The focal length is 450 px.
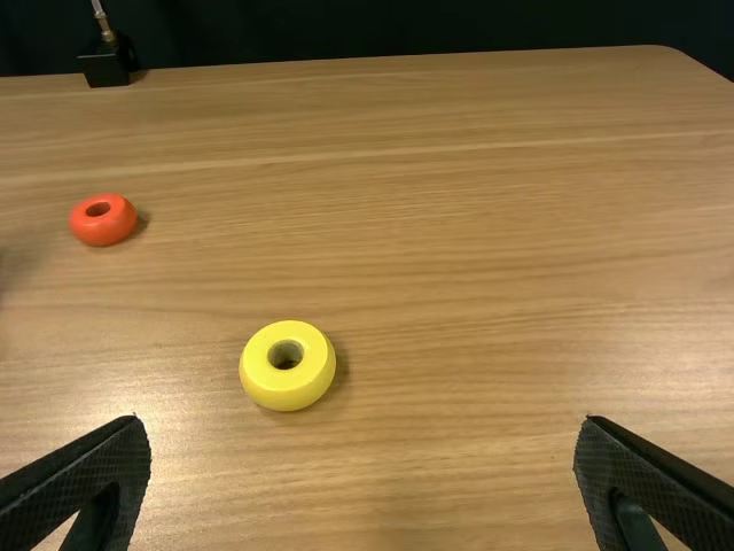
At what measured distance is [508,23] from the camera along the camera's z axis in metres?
0.606

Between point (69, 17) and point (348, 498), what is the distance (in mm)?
666

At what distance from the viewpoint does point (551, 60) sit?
1.800ft

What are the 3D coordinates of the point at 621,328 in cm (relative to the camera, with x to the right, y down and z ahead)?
(15.3, 3.0, 25.8)

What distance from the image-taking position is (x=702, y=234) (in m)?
0.316

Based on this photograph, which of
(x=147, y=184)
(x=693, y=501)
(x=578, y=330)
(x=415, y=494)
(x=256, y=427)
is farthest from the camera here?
(x=147, y=184)

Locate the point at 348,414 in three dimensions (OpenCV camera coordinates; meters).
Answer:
(-0.006, 0.069, 0.224)

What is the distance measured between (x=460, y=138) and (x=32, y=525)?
16.31 inches

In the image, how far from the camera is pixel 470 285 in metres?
0.285

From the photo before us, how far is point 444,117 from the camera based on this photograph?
0.445 m

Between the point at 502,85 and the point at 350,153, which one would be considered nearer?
the point at 350,153

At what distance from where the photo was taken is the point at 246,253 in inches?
12.19

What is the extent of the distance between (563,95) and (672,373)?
34.9 centimetres

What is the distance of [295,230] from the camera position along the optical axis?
325mm

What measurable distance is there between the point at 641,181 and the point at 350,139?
0.827ft

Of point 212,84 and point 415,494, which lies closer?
point 415,494

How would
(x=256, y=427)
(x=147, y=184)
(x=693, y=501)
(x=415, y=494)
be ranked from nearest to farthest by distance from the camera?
(x=693, y=501), (x=415, y=494), (x=256, y=427), (x=147, y=184)

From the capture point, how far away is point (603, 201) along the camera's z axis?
344mm

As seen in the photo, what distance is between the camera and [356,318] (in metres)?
0.267

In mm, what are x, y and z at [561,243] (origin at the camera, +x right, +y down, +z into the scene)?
(141, -24, 310)

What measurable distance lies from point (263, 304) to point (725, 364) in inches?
10.36

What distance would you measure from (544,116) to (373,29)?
0.963ft

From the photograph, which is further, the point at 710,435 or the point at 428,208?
the point at 428,208
